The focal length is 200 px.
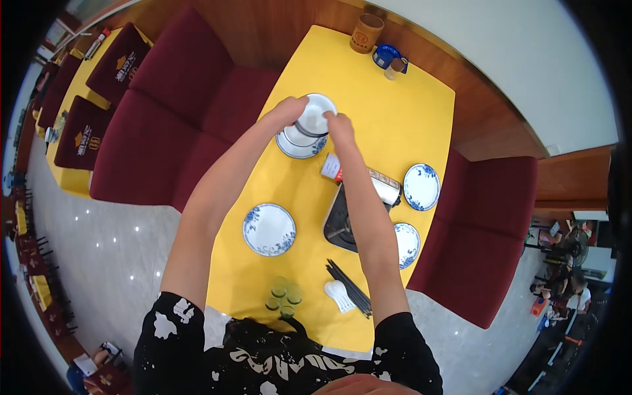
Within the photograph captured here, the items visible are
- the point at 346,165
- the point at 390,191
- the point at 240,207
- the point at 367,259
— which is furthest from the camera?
the point at 240,207

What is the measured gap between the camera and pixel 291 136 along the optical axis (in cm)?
60.1

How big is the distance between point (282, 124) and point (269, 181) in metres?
0.274

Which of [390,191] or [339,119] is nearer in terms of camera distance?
[339,119]

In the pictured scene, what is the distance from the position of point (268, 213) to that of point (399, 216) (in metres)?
0.423

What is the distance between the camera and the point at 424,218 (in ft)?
2.125

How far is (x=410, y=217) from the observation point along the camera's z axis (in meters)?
0.637

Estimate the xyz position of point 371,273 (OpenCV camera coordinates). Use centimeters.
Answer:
(10.2, 14.0, 33.4)

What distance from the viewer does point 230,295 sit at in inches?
23.63

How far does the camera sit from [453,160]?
0.960 meters

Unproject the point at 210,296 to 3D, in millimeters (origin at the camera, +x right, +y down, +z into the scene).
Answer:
(-375, 367, 600)

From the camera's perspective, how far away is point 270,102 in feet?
2.060

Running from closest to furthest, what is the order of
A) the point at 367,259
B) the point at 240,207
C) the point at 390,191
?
the point at 367,259 < the point at 390,191 < the point at 240,207

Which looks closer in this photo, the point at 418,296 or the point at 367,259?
the point at 367,259

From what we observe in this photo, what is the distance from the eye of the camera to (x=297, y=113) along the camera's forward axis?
1.251 ft

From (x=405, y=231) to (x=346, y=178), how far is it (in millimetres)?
364

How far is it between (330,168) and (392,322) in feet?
1.327

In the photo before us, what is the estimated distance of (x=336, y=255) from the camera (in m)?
0.616

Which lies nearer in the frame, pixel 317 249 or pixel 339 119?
pixel 339 119

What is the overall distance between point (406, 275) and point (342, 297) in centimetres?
24.1

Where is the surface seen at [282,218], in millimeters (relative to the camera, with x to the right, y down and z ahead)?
(-94, 67, 595)

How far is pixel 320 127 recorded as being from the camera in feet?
1.671

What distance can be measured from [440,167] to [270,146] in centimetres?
60.5
